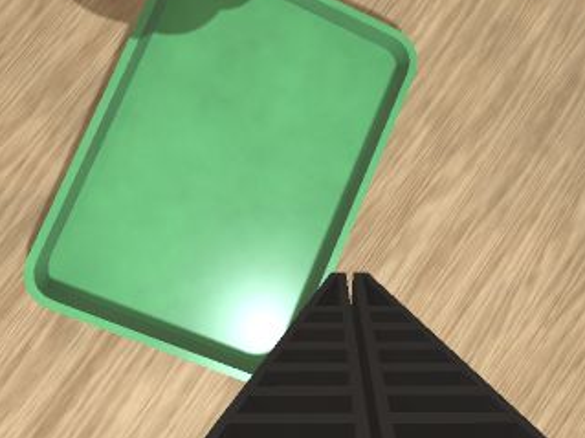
For the log: distance between pixel (198,321) and the tray at (222,162) (cm)? A rough figure will do. Tell me briefly. Answer: Around 14 centimetres, point to point.
At what distance from the camera does pixel (202,283) appear (cm)? A rough figure will do. Tell me briefly. Answer: Somewhere near 47 centimetres.
Is the tray at (222,162) at less than 25 centimetres from the camera? Answer: Nope.
Estimate the camera's range to pixel (490,21). Give it in cm. A rough figure will do. Tell me briefly. Answer: 49 centimetres.
